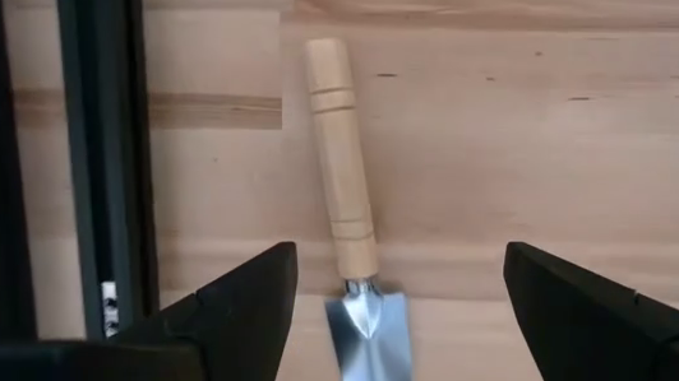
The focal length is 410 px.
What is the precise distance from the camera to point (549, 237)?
0.17m

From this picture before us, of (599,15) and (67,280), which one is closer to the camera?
(599,15)

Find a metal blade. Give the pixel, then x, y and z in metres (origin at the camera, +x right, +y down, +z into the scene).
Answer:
[369,349], at (0.013, 0.069, 0.177)

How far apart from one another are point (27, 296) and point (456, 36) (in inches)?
7.90

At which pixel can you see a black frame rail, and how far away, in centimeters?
[100, 150], 15.8 centimeters

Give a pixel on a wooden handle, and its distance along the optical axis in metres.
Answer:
(337, 150), 0.158 metres

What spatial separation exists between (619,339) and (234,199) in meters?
0.14

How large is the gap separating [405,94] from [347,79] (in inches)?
0.95

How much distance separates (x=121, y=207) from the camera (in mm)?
160

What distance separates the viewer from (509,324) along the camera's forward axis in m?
0.17

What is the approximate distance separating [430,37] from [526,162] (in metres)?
0.06

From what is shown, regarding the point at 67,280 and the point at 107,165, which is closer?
the point at 107,165

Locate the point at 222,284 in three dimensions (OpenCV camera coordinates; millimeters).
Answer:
(-22, 18, 81)

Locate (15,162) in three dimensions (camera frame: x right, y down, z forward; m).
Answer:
(-0.127, -0.011, 0.170)

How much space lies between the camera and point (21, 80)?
0.553 ft

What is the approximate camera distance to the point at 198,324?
6.6cm

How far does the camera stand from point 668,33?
0.15 metres

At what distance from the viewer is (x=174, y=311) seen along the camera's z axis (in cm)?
7.1

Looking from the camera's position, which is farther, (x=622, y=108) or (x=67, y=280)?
(x=67, y=280)

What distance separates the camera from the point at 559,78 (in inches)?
6.24
